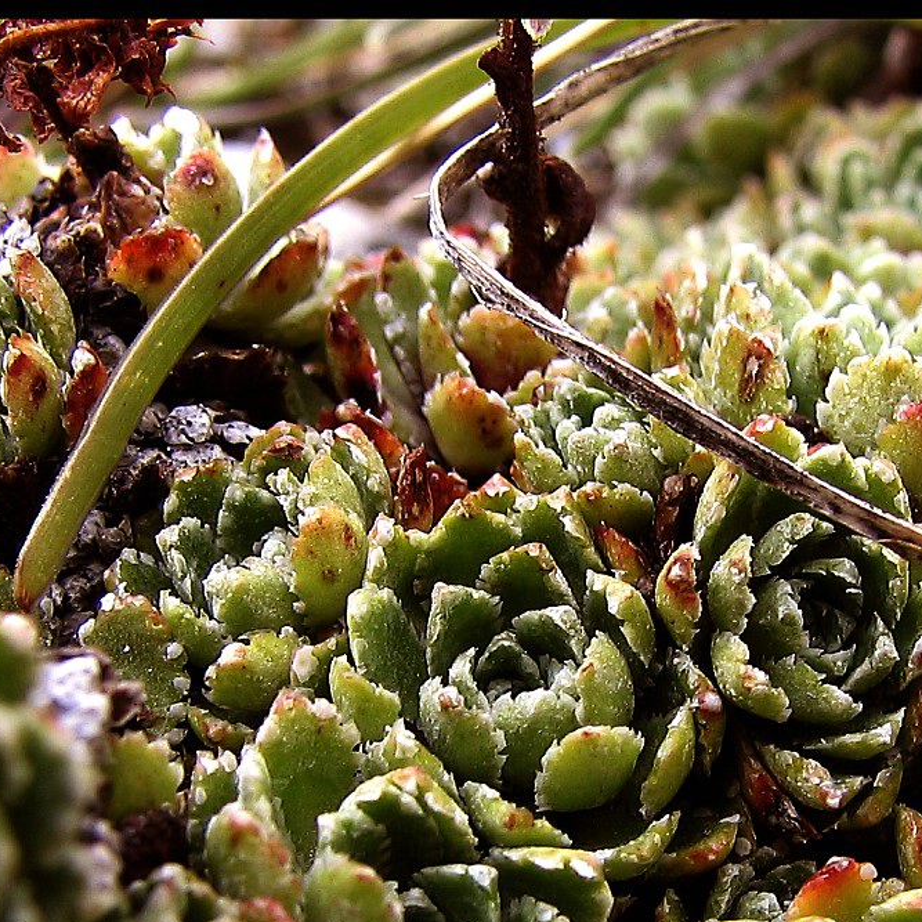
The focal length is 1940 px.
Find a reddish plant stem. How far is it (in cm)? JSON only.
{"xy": [532, 179], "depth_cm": 9.7}
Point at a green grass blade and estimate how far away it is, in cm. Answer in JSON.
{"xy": [231, 264], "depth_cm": 9.0}
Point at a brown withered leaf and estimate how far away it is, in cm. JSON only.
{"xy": [67, 68], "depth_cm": 9.3}
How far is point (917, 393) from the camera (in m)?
0.093
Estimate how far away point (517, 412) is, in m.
0.094
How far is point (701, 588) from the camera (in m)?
0.087
